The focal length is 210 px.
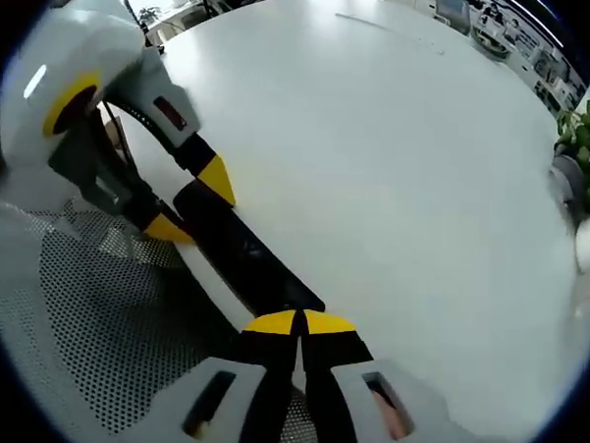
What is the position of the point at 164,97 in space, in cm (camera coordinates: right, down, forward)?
(-7.9, -7.3, 8.9)

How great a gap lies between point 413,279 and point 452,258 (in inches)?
1.76

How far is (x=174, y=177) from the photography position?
192mm

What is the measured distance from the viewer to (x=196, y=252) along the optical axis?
0.16 metres

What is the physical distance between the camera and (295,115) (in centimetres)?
20.3

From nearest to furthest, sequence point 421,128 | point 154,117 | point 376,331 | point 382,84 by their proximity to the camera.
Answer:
point 154,117 → point 376,331 → point 421,128 → point 382,84

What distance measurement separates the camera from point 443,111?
0.636 feet

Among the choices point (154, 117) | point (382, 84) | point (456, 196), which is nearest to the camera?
point (154, 117)

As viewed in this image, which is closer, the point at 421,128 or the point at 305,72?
the point at 421,128

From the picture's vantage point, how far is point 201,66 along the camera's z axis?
10.92 inches

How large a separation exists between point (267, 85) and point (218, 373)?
28.6cm

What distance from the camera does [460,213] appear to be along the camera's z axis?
15.2 centimetres

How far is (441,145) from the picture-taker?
0.579ft

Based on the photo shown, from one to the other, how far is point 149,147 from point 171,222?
0.532 ft

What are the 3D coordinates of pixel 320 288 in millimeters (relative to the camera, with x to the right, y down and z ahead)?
(19, 49, 146)

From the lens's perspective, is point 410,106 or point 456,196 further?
point 410,106

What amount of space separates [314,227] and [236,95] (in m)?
0.20

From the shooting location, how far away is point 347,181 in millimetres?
172

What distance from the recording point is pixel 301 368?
0.408ft

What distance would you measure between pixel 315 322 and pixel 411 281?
3.79 inches

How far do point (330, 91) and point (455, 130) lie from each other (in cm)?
16.8

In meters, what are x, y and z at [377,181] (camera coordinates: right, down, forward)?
(0.072, -0.035, 0.170)

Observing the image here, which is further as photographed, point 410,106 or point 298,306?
point 410,106
